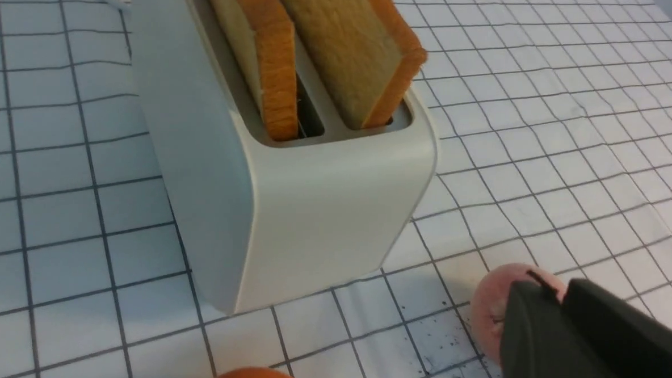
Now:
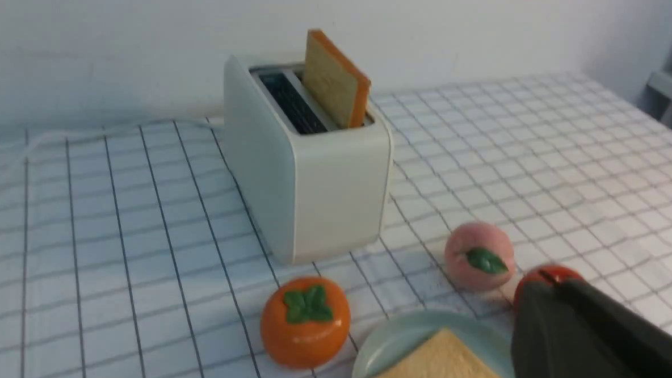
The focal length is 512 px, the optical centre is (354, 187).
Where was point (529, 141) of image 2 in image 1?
[581, 94]
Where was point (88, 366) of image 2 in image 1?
out of view
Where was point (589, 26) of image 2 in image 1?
out of view
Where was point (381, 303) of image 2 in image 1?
[366, 376]
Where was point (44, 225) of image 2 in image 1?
out of view
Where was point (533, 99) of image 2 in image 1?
[588, 25]
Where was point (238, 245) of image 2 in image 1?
[142, 248]
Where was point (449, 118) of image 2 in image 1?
[481, 42]
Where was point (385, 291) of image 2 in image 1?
[374, 352]
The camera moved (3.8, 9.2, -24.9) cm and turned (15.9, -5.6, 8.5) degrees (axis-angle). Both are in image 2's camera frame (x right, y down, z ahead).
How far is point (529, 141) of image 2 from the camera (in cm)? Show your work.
Match in image 1: (581, 94)
Lens distortion: small
With the camera's turn undone = (581, 94) rotated by (-15.9, 5.6, -8.5) degrees = (632, 199)
Parallax in x = 632 - 529 = 103 px
Pixels from centre = 632 - 354 = 278 px
Depth = (focal length * move right - pixels from centre * move ahead) / parallax = (512 * 3.8 - 278 * (-24.9)) / 103 = (1945.6 - (-6922.2)) / 103 = 8867.8 / 103 = 86.1 cm
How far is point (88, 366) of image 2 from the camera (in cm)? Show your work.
Match in image 1: out of view, so can't triangulate
Depth by eye: about 44.8 cm
